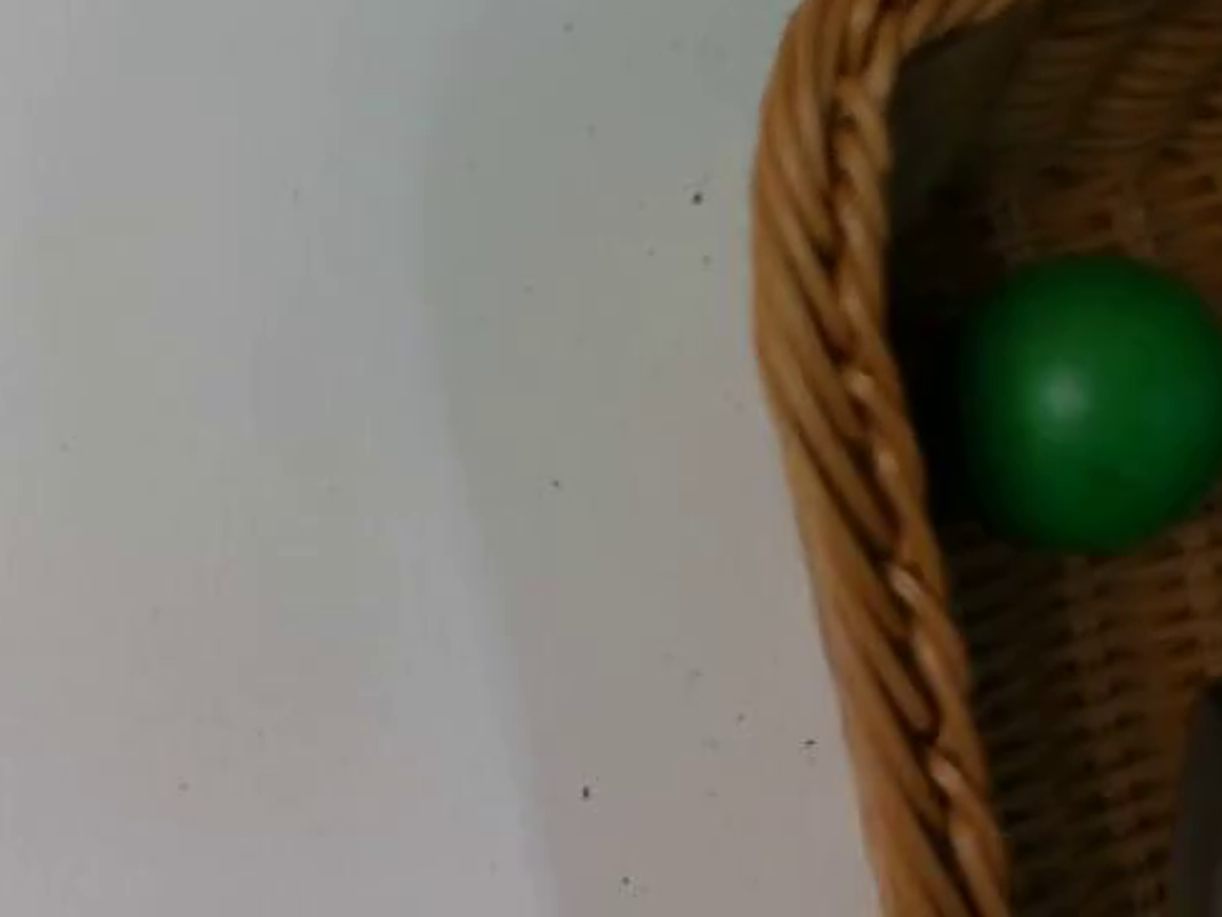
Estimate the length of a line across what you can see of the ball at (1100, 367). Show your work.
Physical size ≈ 5.0 cm
Edge pixels: (1100, 256), (1100, 552)
Size in pixels = 552 − 256 = 296 px
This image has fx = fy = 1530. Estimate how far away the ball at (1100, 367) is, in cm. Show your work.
Distance = focal length × physical size ÷ size in pixels = 1530 × 5.0 ÷ 296 = 25.8 cm
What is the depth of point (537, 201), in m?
0.24
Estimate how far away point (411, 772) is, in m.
0.23
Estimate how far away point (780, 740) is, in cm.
24.9
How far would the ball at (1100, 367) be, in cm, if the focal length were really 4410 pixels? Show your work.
Distance = focal length × physical size ÷ size in pixels = 4410 × 5.0 ÷ 296 = 74.5 cm
